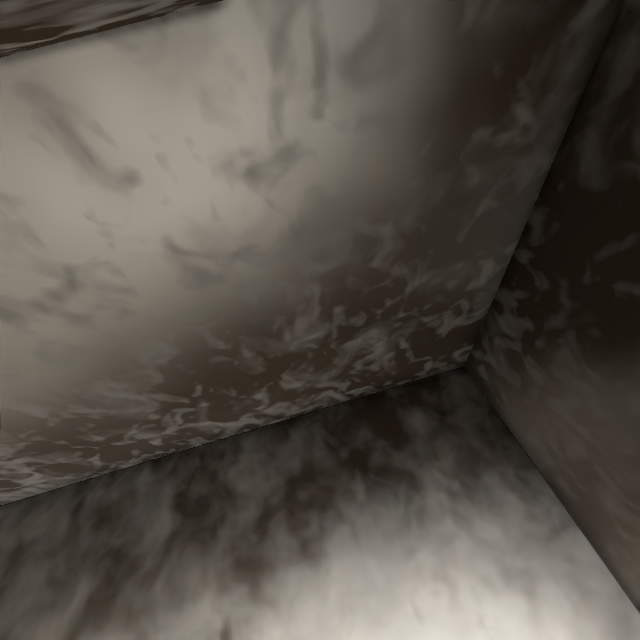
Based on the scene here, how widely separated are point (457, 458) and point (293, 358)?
0.678 feet

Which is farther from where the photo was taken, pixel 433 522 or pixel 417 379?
pixel 417 379

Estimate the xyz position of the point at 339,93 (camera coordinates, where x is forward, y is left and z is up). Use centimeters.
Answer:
(12.3, -0.9, 10.4)

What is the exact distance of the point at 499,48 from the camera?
0.124m

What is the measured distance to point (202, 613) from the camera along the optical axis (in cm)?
24.1

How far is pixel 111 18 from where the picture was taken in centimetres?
7.4

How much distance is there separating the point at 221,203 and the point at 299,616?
0.330 m

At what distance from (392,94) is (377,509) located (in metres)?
0.330

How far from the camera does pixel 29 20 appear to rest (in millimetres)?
54

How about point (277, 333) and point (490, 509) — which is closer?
point (277, 333)

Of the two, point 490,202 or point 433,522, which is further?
point 433,522

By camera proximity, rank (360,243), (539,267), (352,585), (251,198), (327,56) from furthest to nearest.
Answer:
(352,585) > (539,267) > (360,243) > (251,198) > (327,56)

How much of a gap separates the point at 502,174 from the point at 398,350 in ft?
0.580

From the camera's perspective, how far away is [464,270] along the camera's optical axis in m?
0.225

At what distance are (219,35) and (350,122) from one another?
0.062 metres

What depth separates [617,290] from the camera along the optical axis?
0.157 metres

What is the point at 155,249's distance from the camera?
0.154 m

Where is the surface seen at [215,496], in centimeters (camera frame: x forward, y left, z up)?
(30.2, 11.8, -19.9)

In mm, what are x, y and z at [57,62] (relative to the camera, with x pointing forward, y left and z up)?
(98, 96, 94)

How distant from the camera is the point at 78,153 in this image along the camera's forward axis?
0.117 m

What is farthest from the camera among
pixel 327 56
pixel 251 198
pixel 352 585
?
pixel 352 585

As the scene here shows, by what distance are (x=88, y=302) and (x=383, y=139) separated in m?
0.199

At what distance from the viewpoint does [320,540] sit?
261 mm
